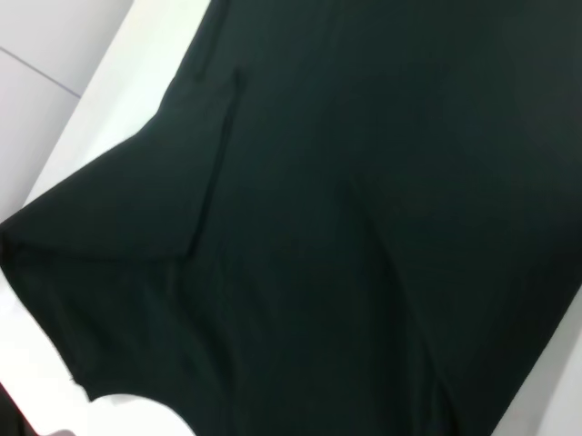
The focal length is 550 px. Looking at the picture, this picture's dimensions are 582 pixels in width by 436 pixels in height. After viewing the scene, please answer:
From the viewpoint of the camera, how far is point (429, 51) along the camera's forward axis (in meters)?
0.36

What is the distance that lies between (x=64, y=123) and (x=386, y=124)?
2.244ft

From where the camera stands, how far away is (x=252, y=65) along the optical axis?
1.609 ft

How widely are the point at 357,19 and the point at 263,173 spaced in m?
0.14

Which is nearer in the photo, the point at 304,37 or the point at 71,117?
the point at 304,37

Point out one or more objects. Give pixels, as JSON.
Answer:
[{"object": "black shirt", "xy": [364, 228]}]

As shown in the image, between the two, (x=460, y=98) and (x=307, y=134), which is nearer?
(x=460, y=98)

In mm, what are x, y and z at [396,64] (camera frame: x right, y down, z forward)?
(67, -105, 375)

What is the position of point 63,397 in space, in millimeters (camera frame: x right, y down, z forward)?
(-206, 157, 492)

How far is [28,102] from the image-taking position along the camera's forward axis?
854 mm

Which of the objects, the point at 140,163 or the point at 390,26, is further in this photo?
the point at 140,163

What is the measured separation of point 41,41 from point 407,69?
2.268ft

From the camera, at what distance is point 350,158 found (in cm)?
37.0

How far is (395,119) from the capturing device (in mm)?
360

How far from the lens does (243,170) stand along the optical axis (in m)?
0.44

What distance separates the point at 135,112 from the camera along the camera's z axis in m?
0.64

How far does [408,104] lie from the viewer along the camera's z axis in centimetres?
35.8

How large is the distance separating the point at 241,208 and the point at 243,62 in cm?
15.5
